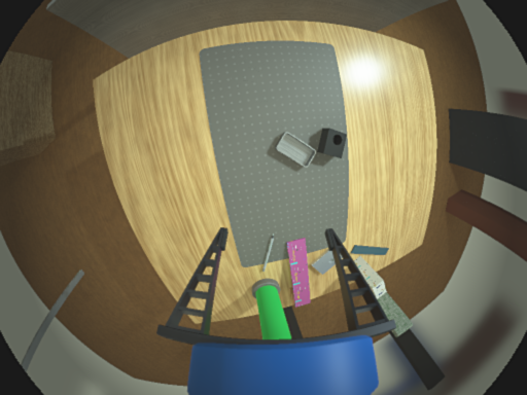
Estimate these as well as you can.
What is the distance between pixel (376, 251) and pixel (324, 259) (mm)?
234
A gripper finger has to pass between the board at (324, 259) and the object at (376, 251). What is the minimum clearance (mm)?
31
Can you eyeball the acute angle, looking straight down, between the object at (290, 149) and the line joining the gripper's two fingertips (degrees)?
29
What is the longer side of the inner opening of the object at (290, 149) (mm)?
83
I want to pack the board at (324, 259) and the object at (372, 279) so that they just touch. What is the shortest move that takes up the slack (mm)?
68
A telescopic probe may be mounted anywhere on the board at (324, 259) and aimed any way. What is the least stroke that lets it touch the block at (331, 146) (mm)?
265
